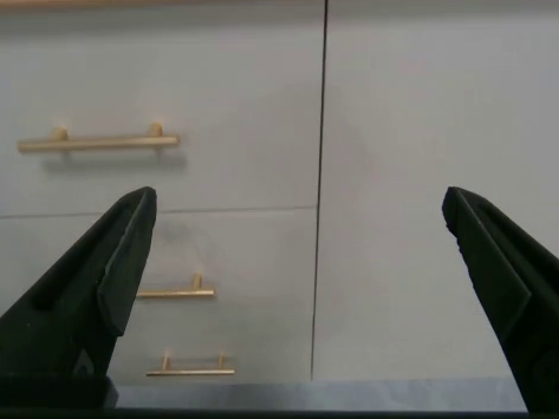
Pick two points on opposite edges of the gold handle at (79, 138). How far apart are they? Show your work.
Actual span ≈ 12.9 cm
Opposite edges: (18, 142), (172, 134)
Span in the image = sqrt((172 - 18)^2 + (142 - 134)^2) = 154 px
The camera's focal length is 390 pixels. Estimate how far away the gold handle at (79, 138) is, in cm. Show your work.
Distance = focal length * actual span / span in the image = 390 * 12.9 / 154 = 32.7 cm
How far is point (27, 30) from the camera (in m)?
0.27
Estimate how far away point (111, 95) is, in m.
0.31
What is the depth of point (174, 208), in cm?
40.2
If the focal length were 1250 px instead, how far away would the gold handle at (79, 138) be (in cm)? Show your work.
Distance = focal length * actual span / span in the image = 1250 * 12.9 / 154 = 104.7 cm
